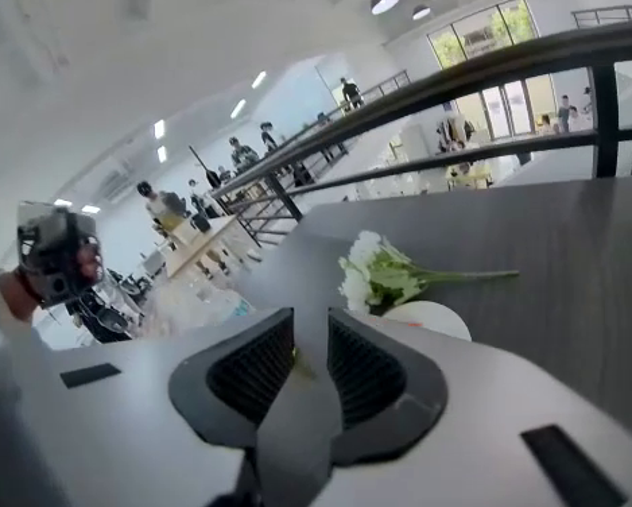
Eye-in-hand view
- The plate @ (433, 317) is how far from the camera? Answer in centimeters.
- 29.9 centimeters.
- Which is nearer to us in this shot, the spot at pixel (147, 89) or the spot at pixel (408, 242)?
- The spot at pixel (408, 242).
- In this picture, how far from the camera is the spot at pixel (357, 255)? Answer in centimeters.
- 37.2 centimeters.
